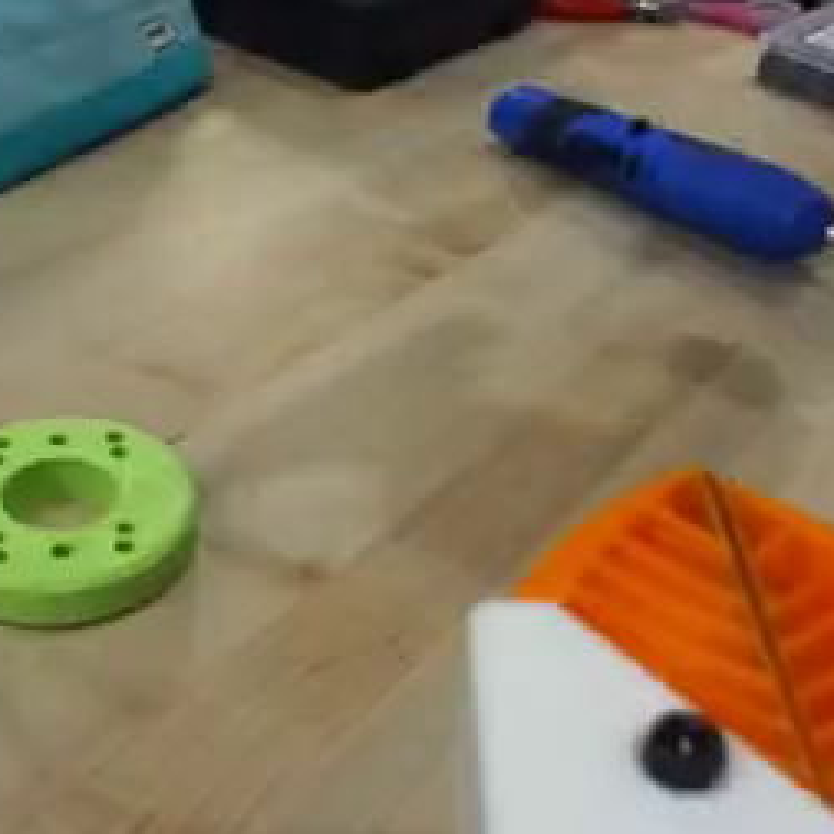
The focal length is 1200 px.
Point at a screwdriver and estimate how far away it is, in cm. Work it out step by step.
Location: (723, 192)
Edges: (655, 212), (686, 135)
Span in the image = √((686 - 655)² + (212 - 135)²) = 83 px
Real span ≈ 4.3 cm
Distance from the camera = focal length · real span / span in the image = 1200 · 4.3 / 83 = 62.2 cm
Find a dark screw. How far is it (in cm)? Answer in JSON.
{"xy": [684, 769], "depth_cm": 11.3}
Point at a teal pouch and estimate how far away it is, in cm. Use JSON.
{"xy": [24, 44], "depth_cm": 59.6}
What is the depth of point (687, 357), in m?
0.547
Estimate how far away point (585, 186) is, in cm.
68.0
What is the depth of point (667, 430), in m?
0.499
